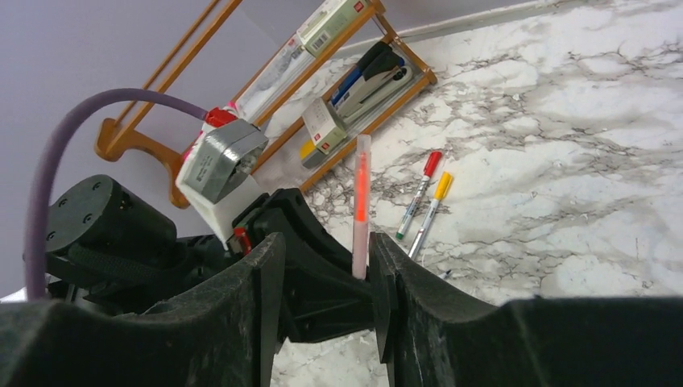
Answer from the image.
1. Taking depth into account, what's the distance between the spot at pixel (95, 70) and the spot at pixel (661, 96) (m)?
around 0.869 metres
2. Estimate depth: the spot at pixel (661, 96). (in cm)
around 37.2 centimetres
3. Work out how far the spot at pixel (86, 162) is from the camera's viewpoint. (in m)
around 0.658 metres
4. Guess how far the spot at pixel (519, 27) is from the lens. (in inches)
around 20.8 inches
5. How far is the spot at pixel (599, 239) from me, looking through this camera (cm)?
around 35.4 centimetres
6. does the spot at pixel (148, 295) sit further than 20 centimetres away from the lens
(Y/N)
Y
